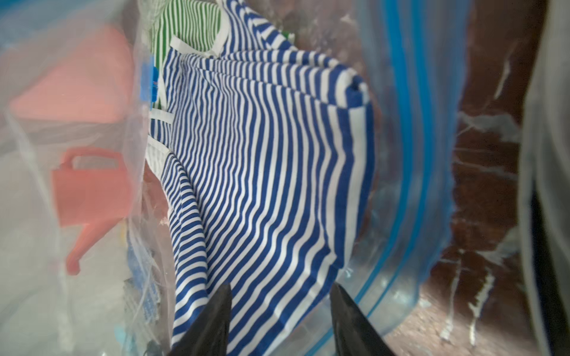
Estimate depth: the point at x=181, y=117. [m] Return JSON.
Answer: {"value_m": 0.234}
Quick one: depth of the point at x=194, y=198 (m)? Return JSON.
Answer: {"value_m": 0.213}
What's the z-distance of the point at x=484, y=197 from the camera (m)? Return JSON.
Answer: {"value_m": 0.087}
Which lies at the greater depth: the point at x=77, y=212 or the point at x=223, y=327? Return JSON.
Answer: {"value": "point at x=77, y=212"}
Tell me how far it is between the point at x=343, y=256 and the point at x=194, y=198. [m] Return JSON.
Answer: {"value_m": 0.159}
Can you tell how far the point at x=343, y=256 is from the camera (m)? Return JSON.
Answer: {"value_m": 0.123}
